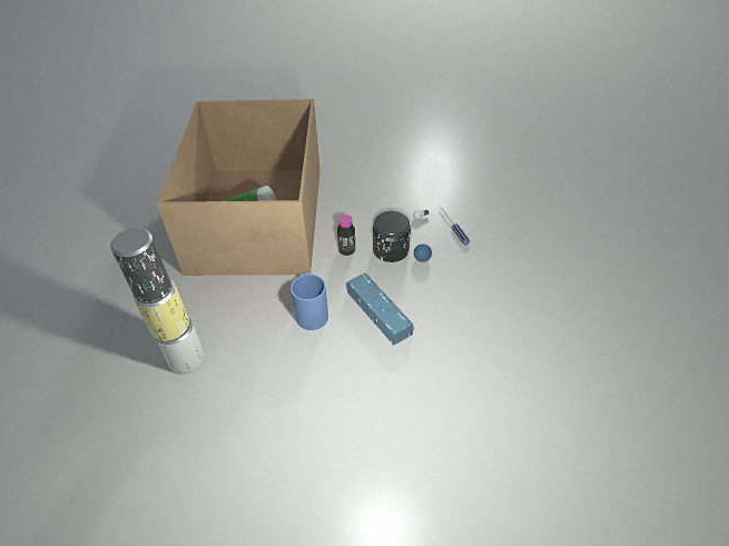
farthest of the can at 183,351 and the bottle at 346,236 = The bottle
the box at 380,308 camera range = 1.17 meters
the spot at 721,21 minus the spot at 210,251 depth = 0.91 meters
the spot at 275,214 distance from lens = 1.15 meters
